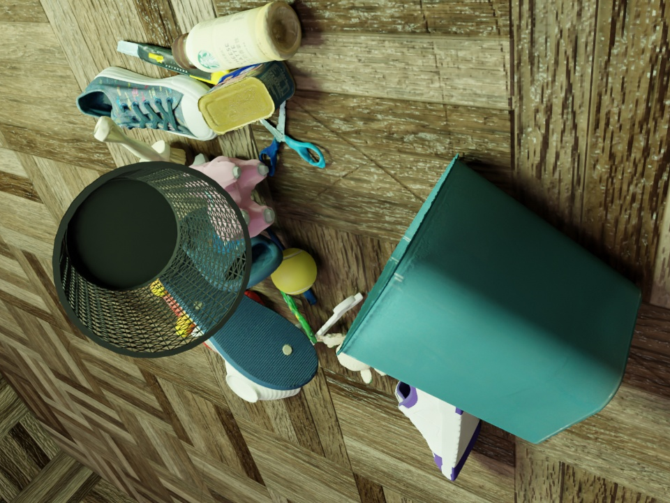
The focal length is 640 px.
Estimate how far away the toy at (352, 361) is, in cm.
95.8
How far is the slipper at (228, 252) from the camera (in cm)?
91.0
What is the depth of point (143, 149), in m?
0.783
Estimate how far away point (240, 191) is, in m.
0.823
